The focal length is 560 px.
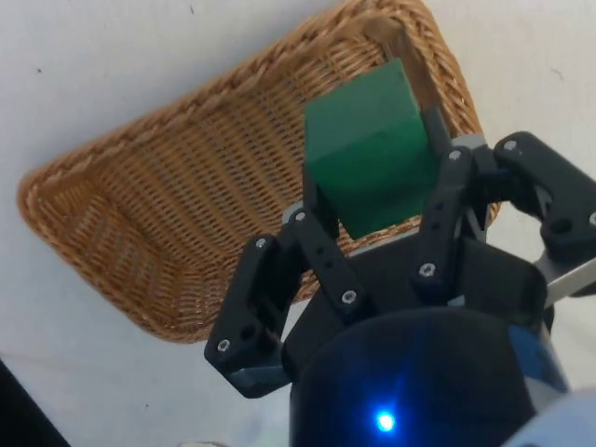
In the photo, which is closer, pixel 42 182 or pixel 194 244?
pixel 42 182

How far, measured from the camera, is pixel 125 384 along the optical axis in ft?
2.04

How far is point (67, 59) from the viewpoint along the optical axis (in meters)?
0.38

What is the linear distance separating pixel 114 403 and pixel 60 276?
0.21 m

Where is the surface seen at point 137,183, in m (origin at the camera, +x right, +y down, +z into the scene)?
(-0.124, -0.038, 0.432)

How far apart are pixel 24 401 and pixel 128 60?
0.45 metres

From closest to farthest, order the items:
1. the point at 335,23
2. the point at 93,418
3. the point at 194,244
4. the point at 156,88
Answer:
the point at 335,23, the point at 156,88, the point at 194,244, the point at 93,418

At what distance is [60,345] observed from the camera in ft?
1.89

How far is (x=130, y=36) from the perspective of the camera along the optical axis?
1.224ft

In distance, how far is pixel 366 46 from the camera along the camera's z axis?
0.37 m

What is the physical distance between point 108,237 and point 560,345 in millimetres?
466

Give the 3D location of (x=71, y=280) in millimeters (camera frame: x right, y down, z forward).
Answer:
(-207, 43, 516)

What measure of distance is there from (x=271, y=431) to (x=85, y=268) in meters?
0.38

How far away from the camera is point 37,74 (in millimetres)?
388

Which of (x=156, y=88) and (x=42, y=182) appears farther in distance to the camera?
(x=156, y=88)

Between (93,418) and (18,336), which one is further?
(93,418)

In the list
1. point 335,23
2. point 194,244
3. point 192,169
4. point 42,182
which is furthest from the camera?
point 194,244

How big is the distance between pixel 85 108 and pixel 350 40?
192 mm

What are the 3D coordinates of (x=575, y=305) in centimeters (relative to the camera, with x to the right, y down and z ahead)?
(27.1, 7.1, 56.3)

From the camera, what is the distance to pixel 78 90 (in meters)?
0.40

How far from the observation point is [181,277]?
0.49 m

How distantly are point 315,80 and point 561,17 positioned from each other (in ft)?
0.55

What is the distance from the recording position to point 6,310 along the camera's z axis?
0.54 meters
